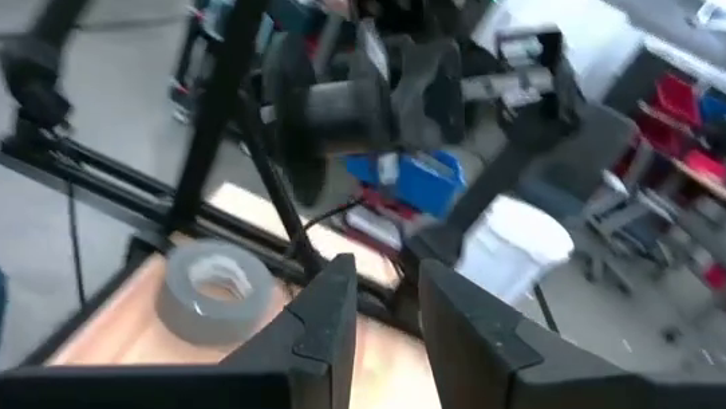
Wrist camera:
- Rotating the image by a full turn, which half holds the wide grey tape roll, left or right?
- left
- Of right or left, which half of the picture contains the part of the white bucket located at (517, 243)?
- right
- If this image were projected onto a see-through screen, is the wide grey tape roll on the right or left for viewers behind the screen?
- right
